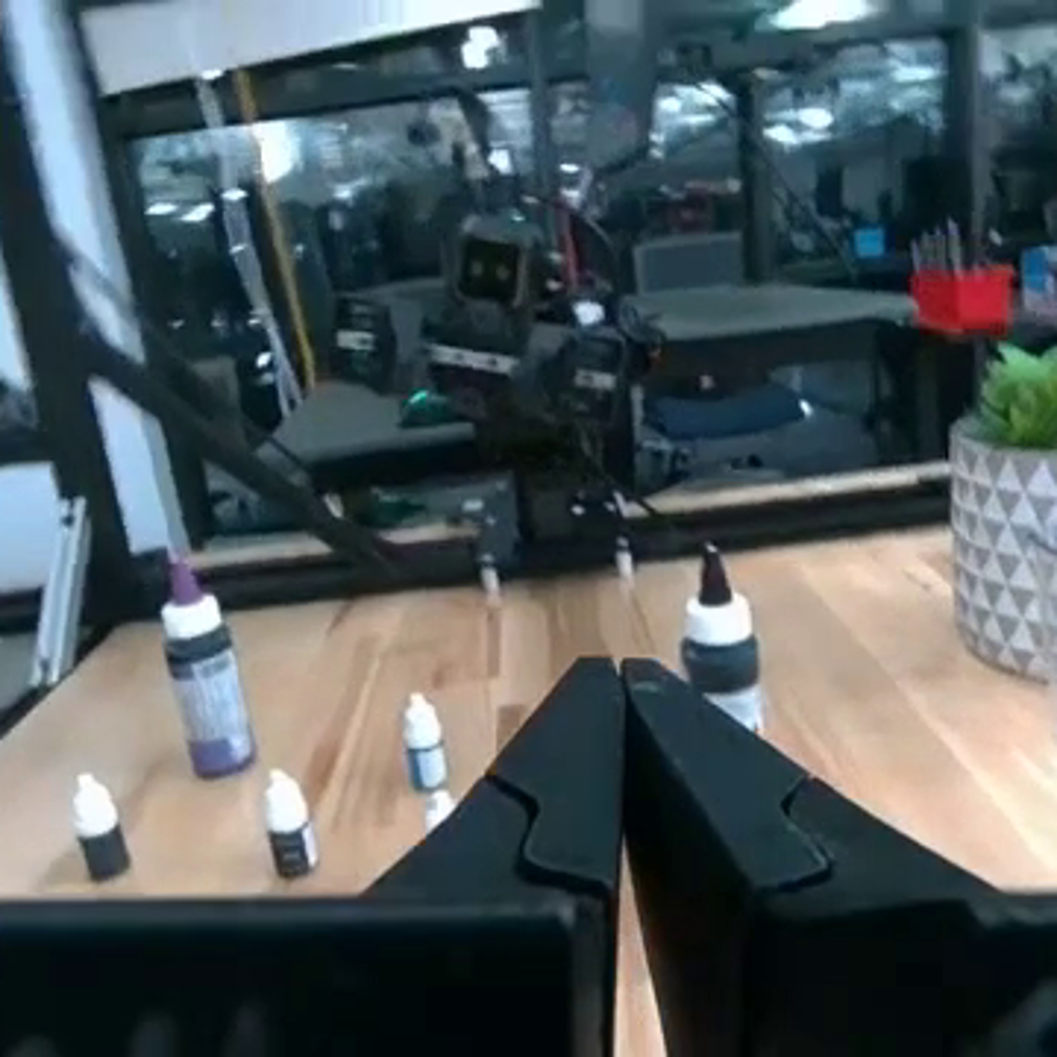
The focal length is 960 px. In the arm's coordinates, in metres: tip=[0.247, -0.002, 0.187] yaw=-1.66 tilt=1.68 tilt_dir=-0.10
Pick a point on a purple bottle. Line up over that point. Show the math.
Purple bottle: pixel (204, 665)
Spot straight below the gripper: below the picture
Offset right in the picture ≈ -0.196 m
Offset up in the picture ≈ 0.366 m
Picture right, in the arm's axes = (cos(yaw), sin(yaw)) = (cos(-1.66), sin(-1.66)) = (-0.089, -0.996)
Picture up, in the arm's axes = (-sin(yaw), cos(yaw)) = (0.996, -0.089)
Move = offset right × picture right + offset up × picture up = -0.196 × (-0.089, -0.996) + 0.366 × (0.996, -0.089) = (0.382, 0.163) m
New position = tip + move = (0.247, -0.002) + (0.382, 0.163) = (0.629, 0.161) m
Length of the move = √(0.382² + 0.163²) = 0.415 m
Lined up before moving (within 0.02 m)? 0.415 ≥ 0.02, so no
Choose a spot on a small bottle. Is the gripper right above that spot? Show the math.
Small bottle: pixel (289, 811)
Spot straight below the gripper: below the picture
Offset right in the picture ≈ -0.134 m
Offset up in the picture ≈ 0.270 m
Picture right, in the arm's axes = (cos(yaw), sin(yaw)) = (cos(-1.66), sin(-1.66)) = (-0.089, -0.996)
Picture up, in the arm's axes = (-sin(yaw), cos(yaw)) = (0.996, -0.089)
Move = offset right × picture right + offset up × picture up = -0.134 × (-0.089, -0.996) + 0.270 × (0.996, -0.089) = (0.281, 0.109) m
New position = tip + move = (0.247, -0.002) + (0.281, 0.109) = (0.528, 0.107) m
Length of the move = √(0.281² + 0.109²) = 0.301 m
Lined up (within 0.02 m)? 0.301 ≥ 0.02, so no
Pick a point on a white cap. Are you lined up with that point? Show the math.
White cap: pixel (92, 808)
Spot straight below the gripper: below the picture
Offset right in the picture ≈ -0.228 m
Offset up in the picture ≈ 0.286 m
Picture right, in the arm's axes = (cos(yaw), sin(yaw)) = (cos(-1.66), sin(-1.66)) = (-0.089, -0.996)
Picture up, in the arm's axes = (-sin(yaw), cos(yaw)) = (0.996, -0.089)
Move = offset right × picture right + offset up × picture up = -0.228 × (-0.089, -0.996) + 0.286 × (0.996, -0.089) = (0.305, 0.202) m
New position = tip + move = (0.247, -0.002) + (0.305, 0.202) = (0.552, 0.200) m
Length of the move = √(0.305² + 0.202²) = 0.366 m
Lined up (within 0.02 m)? 0.366 ≥ 0.02, so no
